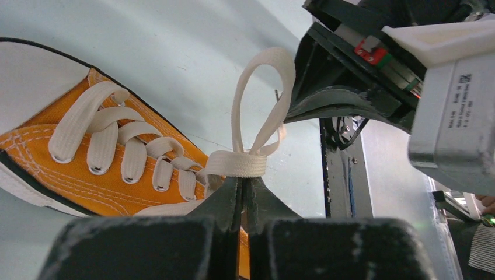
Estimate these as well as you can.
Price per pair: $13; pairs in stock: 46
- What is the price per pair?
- The price per pair is $13.
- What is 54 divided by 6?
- 54 divided by 6 is 9.
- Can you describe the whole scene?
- An orange shoe with thick cream laces lies on a pale surface, and a loop of the lace stands up at the tips of a black gripper at the bottom of the view. On the right there is a second dark mechanical device with a light grey housing and a small red part.
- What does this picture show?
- A black gripper is at a loop of cream shoelace on an orange shoe, with another dark robotic device close by on a pale surface.
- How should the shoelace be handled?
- Grip the loop gently and pull slowly.
